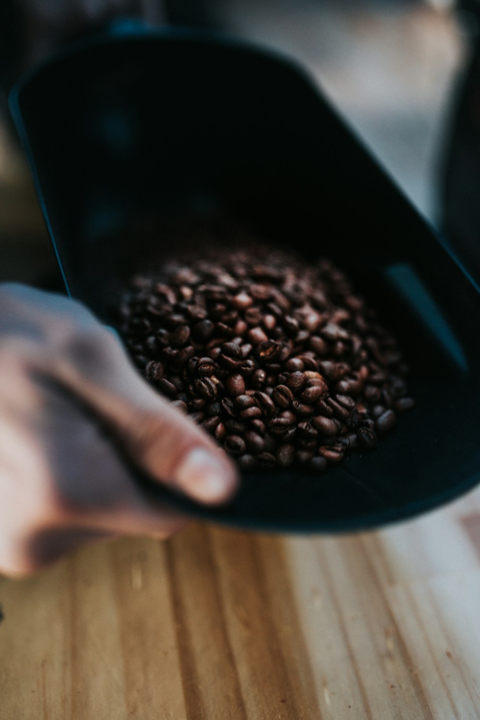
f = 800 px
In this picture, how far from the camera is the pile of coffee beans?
Around 353 mm.
